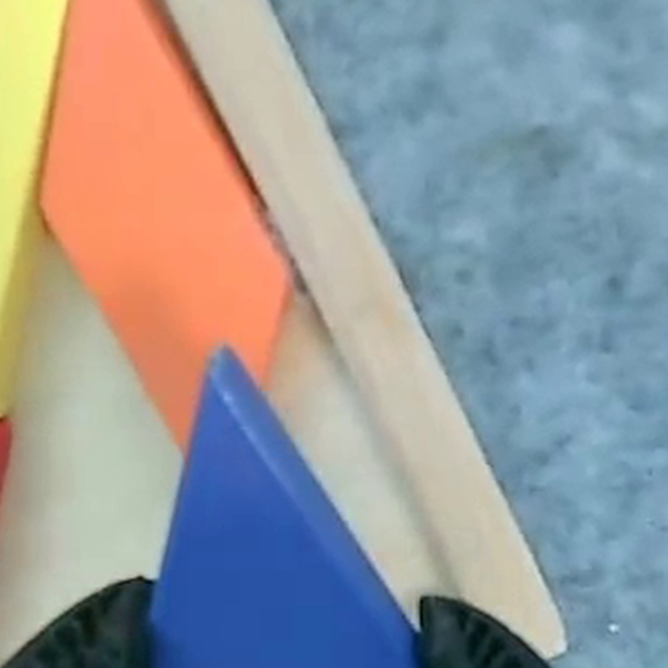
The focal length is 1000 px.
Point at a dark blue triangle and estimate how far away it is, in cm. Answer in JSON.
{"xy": [253, 564], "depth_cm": 11.5}
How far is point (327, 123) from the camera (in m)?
0.13
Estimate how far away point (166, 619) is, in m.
0.12
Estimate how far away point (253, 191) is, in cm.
12.8
